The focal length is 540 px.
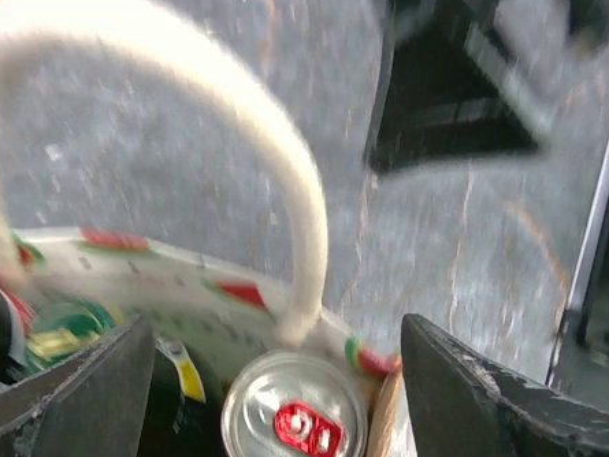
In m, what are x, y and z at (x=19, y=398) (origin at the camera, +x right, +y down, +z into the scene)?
(-0.048, 0.029, 0.087)

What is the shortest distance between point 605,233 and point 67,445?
39.7 cm

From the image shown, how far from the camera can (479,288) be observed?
362 mm

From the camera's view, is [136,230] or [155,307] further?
[136,230]

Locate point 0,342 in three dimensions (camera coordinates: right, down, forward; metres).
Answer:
(-0.100, 0.037, 0.169)

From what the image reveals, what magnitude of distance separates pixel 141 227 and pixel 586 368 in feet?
1.00

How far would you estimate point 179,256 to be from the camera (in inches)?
7.73

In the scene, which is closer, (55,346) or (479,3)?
(479,3)

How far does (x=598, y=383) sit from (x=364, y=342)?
152mm

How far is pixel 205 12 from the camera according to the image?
1.446 ft

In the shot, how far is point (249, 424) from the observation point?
0.591 ft

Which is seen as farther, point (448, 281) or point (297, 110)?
point (297, 110)

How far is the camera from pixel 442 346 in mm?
117

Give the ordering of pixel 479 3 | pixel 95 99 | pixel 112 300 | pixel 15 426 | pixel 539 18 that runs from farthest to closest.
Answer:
pixel 539 18 > pixel 95 99 > pixel 112 300 > pixel 479 3 > pixel 15 426

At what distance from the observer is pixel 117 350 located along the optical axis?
113 mm

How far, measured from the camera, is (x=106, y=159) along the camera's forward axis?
0.37 meters

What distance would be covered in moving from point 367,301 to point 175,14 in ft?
0.91

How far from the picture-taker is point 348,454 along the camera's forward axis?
0.587 feet

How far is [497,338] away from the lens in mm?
348

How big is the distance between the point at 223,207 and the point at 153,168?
5.7 cm

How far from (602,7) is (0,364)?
0.709 ft

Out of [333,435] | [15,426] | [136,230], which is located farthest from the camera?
[136,230]

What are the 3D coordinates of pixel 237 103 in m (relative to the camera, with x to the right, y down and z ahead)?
(-0.013, -0.024, 0.106)
